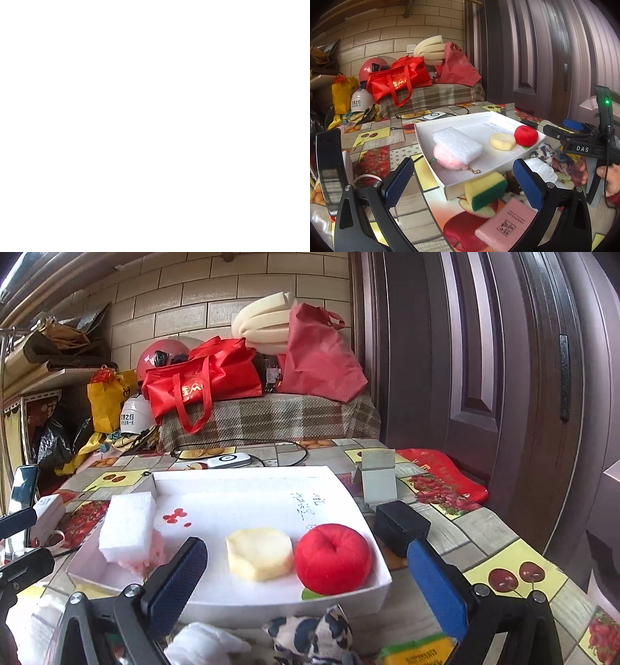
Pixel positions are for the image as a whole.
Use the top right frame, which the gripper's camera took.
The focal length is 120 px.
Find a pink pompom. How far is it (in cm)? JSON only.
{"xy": [445, 158], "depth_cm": 20.5}
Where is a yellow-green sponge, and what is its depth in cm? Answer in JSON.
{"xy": [487, 190], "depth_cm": 13.6}
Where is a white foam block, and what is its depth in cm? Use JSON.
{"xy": [457, 144], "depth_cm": 19.7}
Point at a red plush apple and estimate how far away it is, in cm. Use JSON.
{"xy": [525, 135], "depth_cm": 27.1}
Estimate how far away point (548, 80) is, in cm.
54.9
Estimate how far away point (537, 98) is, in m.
0.681
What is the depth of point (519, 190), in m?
0.155
